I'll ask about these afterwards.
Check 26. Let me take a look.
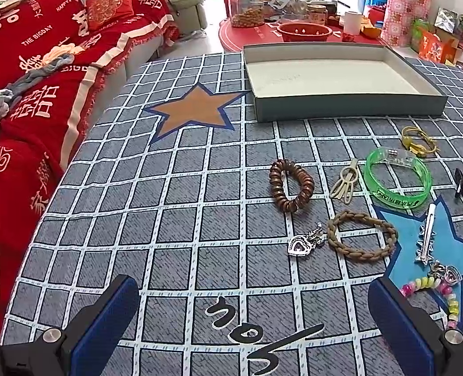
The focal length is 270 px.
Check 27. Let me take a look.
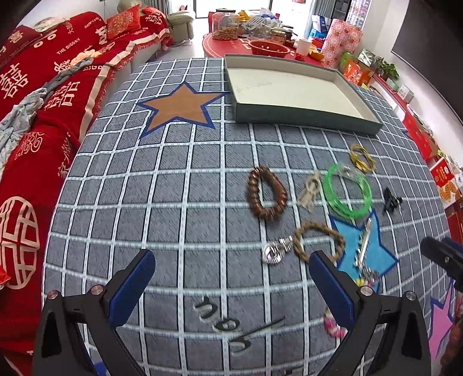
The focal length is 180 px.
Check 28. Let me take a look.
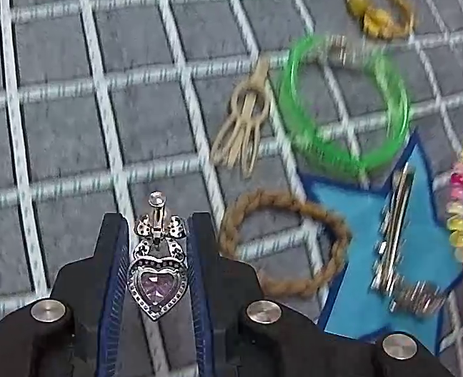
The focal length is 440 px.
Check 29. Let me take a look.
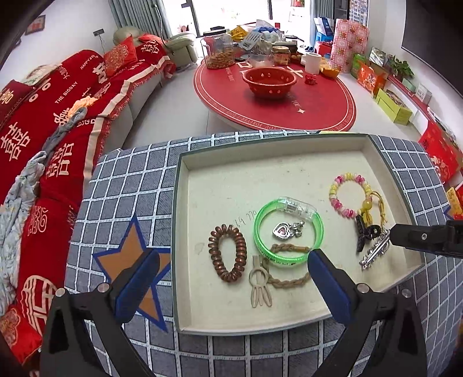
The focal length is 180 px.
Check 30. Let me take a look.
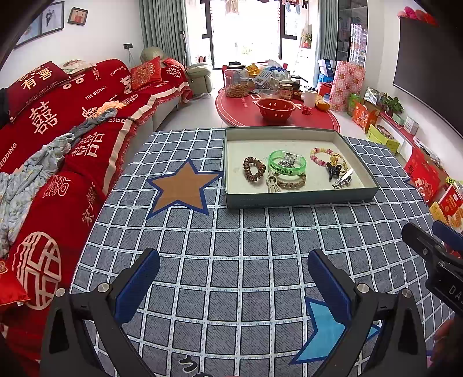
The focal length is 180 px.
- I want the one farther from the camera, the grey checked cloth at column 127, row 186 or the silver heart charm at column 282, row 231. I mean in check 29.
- The grey checked cloth.
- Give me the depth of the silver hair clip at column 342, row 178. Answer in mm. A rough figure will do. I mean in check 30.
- 298 millimetres.
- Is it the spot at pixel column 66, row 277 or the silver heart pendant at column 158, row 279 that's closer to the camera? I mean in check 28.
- The spot at pixel column 66, row 277.
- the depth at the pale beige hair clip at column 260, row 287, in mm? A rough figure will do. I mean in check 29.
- 163 millimetres.
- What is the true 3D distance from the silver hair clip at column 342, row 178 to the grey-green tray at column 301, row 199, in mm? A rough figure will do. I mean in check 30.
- 118 millimetres.
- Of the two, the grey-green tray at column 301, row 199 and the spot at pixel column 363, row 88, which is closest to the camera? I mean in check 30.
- The grey-green tray at column 301, row 199.
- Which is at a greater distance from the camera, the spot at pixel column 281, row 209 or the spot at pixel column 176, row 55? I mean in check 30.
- The spot at pixel column 176, row 55.
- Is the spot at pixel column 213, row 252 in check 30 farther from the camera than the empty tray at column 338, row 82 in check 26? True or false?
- False.
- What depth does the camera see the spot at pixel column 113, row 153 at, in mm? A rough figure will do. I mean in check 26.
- 333 millimetres.
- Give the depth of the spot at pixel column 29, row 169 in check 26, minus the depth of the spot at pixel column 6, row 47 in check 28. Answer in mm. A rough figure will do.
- 499 millimetres.
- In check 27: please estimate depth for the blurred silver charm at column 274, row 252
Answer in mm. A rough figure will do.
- 163 millimetres.
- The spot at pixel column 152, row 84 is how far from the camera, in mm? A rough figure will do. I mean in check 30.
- 1454 millimetres.
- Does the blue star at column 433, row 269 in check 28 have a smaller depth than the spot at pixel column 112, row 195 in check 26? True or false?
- True.
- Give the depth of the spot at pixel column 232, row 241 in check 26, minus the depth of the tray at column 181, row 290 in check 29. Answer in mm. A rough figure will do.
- 67 millimetres.
